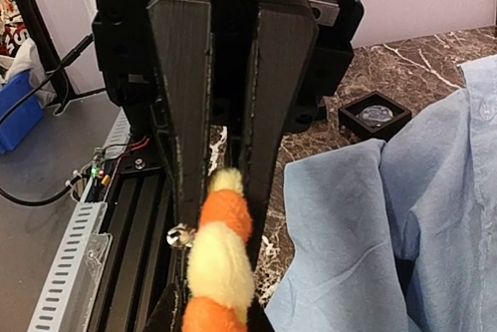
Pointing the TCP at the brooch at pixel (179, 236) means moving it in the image up.
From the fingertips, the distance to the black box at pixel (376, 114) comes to 36.5cm.
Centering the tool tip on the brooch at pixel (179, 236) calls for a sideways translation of 0.7cm to the left.
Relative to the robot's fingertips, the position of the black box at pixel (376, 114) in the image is higher.
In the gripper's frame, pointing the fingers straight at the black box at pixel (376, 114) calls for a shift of 20.5cm to the right and 6.8cm down.
